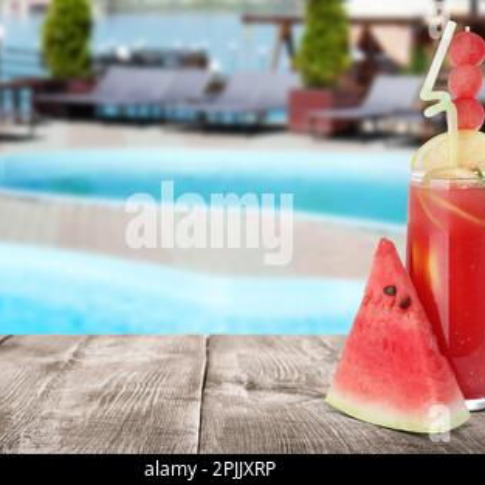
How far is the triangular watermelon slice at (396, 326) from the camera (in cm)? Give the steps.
Edges: (389, 239), (389, 428)
Physical span ≈ 21.4 cm
Span in the image = 428 - 239 = 189 px
Focal length ≈ 940 px
Distance from the camera = focal length * physical span / span in the image = 940 * 21.4 / 189 = 106.4 cm
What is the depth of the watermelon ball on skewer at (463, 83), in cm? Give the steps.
Edges: (447, 81), (482, 81)
Physical span ≈ 4.0 cm
Span in the image = 482 - 447 = 35 px
Distance from the camera = focal length * physical span / span in the image = 940 * 4.0 / 35 = 107.4 cm
